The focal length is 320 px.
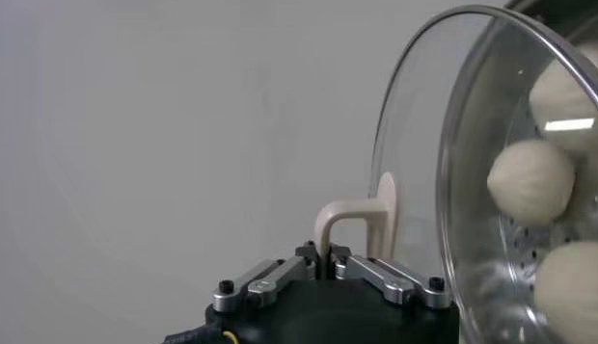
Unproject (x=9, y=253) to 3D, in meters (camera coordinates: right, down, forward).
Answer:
(-0.575, 0.163, 0.630)

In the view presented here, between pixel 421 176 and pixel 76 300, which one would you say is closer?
pixel 421 176

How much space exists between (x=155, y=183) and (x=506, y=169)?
0.548m

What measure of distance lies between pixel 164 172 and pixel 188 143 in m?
0.072

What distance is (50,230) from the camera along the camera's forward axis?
61.7 cm

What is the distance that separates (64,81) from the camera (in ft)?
1.998

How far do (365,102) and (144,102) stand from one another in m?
0.402

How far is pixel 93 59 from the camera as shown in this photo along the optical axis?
1.973ft

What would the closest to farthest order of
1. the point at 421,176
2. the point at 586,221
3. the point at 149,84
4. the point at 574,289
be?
the point at 574,289, the point at 586,221, the point at 421,176, the point at 149,84

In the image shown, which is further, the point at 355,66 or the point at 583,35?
the point at 355,66

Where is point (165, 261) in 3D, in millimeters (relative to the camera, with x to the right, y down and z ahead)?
(-249, 167, 591)

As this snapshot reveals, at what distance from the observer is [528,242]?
314mm

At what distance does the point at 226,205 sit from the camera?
1.887ft

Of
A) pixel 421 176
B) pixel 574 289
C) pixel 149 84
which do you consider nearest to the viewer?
pixel 574 289

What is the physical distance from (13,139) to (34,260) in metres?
0.241

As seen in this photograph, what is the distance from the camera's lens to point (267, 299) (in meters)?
0.155

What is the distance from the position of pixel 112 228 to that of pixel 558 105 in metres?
0.678

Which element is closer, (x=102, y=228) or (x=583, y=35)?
(x=583, y=35)

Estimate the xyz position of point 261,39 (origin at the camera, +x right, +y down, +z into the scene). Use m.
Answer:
(-0.065, -0.232, 0.559)

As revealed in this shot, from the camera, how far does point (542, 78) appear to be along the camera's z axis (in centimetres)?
24.3

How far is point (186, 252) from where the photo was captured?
586 millimetres

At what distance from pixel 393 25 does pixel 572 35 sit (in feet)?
1.015

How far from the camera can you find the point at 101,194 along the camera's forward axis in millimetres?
604
